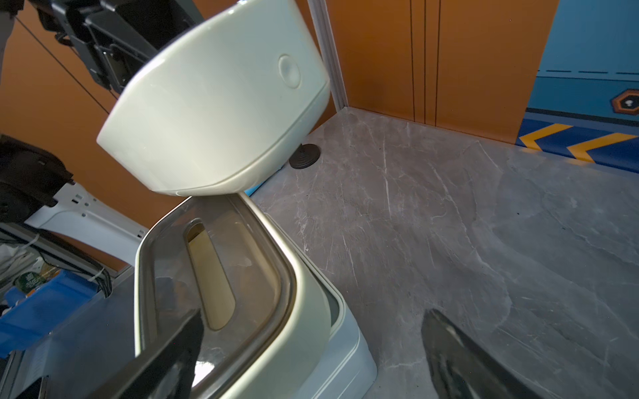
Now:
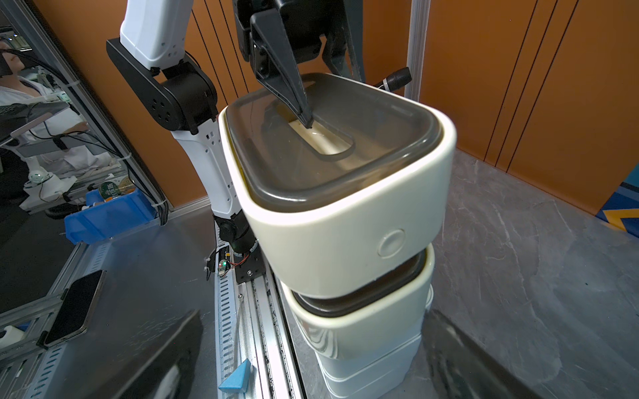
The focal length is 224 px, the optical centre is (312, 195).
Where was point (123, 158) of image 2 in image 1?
[28, 243]
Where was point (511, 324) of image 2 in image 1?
[463, 278]
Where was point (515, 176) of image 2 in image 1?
[443, 127]
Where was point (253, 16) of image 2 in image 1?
moved
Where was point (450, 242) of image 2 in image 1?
[396, 214]
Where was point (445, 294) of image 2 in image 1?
[400, 268]
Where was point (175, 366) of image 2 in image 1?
on the gripper
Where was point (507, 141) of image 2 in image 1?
[427, 97]
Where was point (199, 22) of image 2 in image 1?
[68, 66]
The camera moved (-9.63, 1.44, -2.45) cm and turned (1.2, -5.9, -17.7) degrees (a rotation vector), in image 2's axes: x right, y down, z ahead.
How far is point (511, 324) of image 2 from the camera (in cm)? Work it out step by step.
In image 1: (463, 278)
Lens distortion: small, but non-square pixels can throw off triangulation
Depth: about 38.3 cm
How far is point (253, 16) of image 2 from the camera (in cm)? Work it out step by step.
In image 1: it moved, so can't triangulate
Depth: about 15.8 cm
